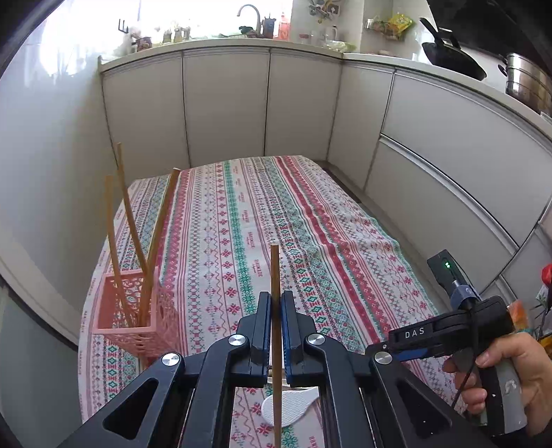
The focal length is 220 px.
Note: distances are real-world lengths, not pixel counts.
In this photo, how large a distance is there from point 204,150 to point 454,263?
1.111 meters

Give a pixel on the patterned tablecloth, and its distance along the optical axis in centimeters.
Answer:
(311, 224), 44.9 centimeters

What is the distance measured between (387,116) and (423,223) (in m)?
0.474

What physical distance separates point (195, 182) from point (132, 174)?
2.332ft

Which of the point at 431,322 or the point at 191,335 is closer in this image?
the point at 431,322

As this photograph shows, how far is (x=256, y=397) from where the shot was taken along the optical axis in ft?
0.637

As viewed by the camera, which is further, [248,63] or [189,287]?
[248,63]

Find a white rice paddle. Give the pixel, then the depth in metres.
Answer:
(293, 408), 0.185 metres

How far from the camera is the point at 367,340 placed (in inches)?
10.14

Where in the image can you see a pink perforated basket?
(159,311)

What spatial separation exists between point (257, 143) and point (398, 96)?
2.451 feet

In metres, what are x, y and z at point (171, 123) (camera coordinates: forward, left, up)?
(0.875, 0.501, 0.498)

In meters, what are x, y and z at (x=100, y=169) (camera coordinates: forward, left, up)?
(0.702, 0.772, 0.262)

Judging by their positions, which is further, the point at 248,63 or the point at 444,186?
the point at 248,63

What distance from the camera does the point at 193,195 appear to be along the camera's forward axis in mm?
499

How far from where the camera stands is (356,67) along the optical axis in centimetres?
82.7

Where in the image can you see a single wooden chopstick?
(274, 276)

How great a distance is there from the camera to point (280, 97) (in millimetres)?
969

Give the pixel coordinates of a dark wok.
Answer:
[451, 59]

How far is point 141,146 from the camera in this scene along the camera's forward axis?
0.887 m

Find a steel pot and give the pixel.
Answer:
(528, 84)

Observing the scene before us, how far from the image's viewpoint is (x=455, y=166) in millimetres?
514

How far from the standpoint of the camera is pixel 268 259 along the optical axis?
14.30 inches
